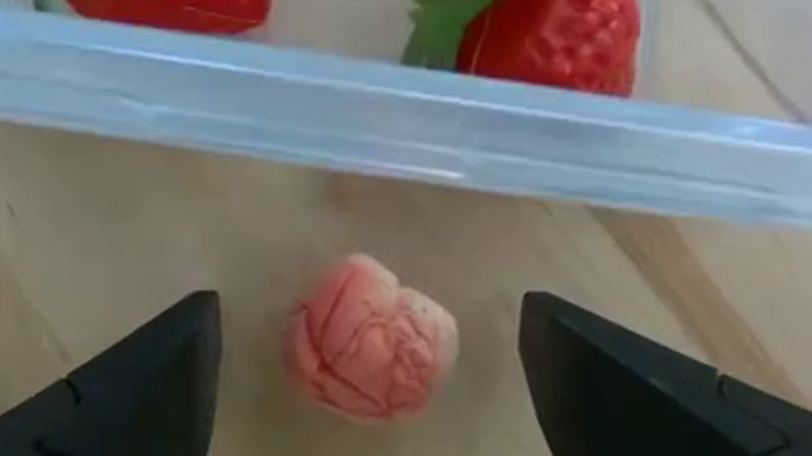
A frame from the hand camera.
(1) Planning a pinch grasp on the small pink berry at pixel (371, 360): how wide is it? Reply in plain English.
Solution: The estimated width of the small pink berry at pixel (371, 360) is 2.2 cm.
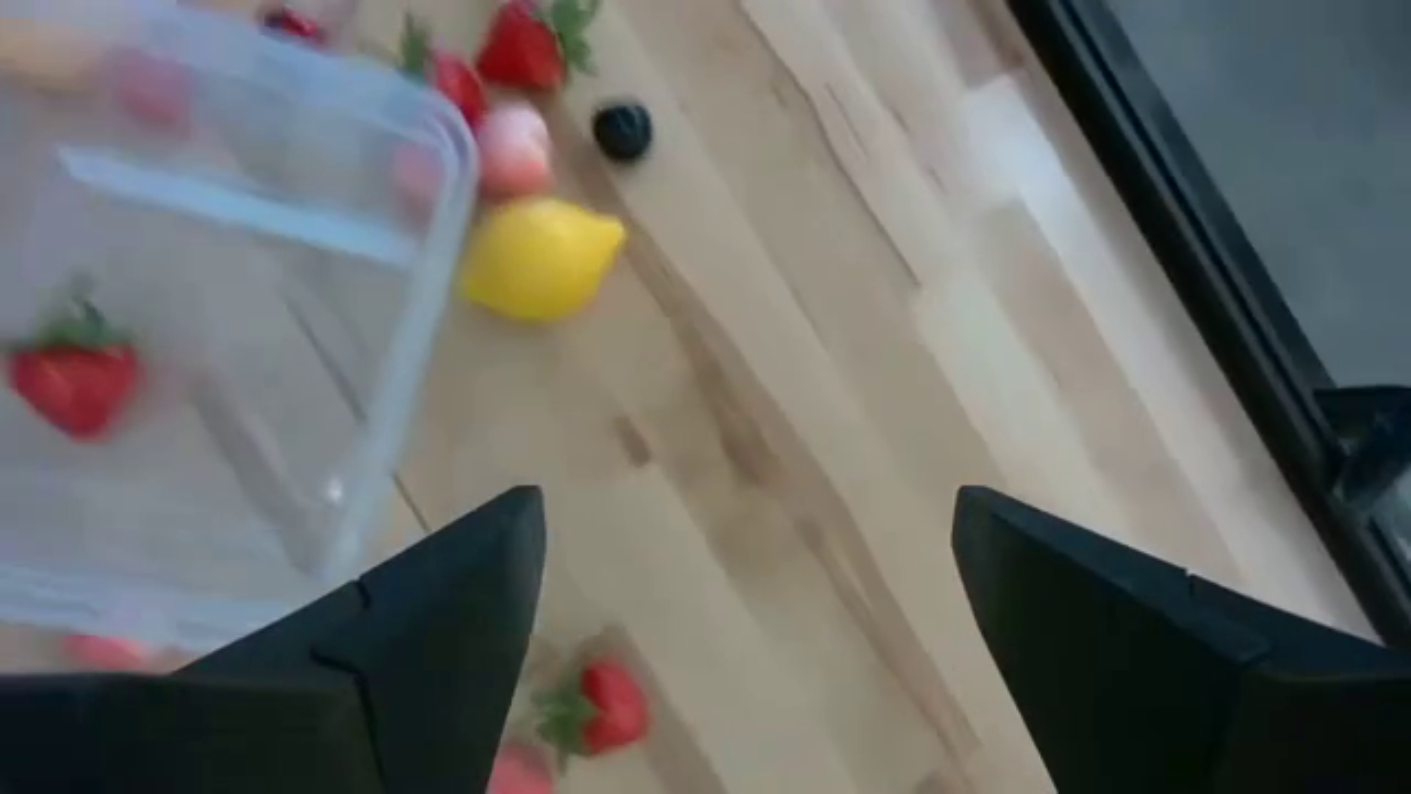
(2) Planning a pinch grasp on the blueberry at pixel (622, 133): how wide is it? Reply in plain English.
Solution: The estimated width of the blueberry at pixel (622, 133) is 2.5 cm.
